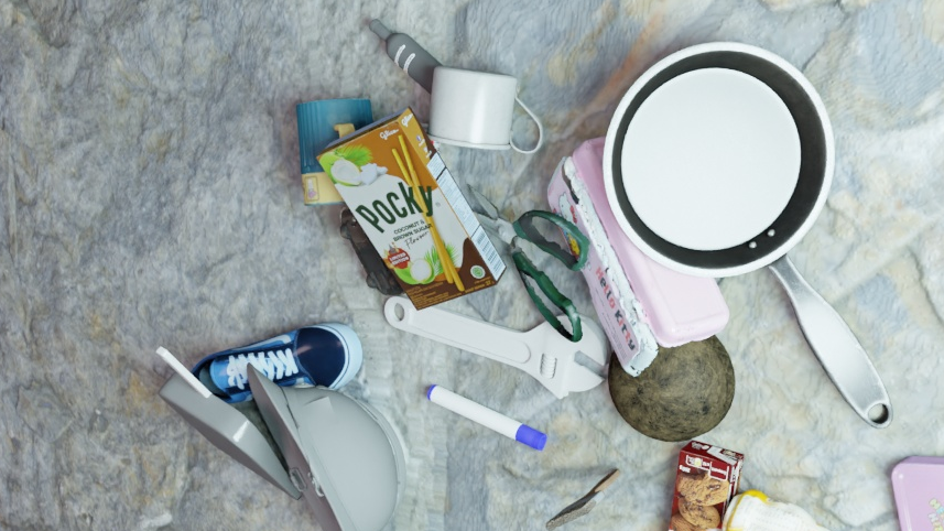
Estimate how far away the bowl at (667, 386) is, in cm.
93.1
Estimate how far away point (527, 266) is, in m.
0.976
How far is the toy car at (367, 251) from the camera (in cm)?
107.9
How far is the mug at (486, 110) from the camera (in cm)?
96.3
